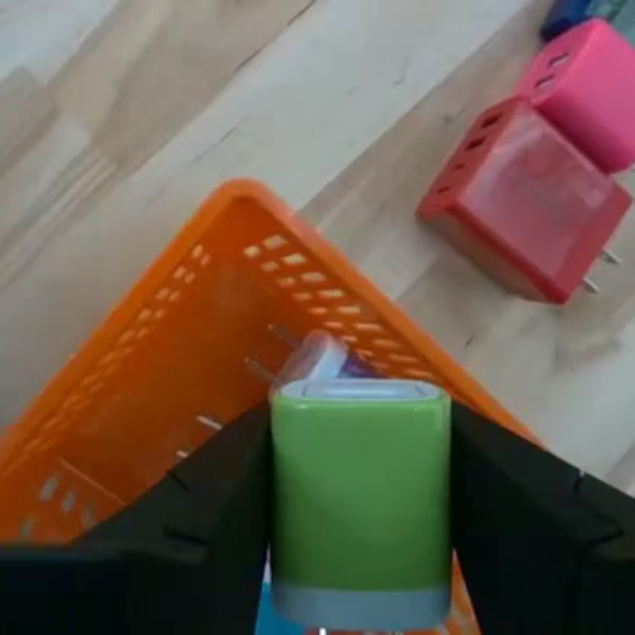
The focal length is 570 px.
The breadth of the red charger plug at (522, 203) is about 5.8 centimetres.
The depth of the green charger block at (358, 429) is 8.0 centimetres.
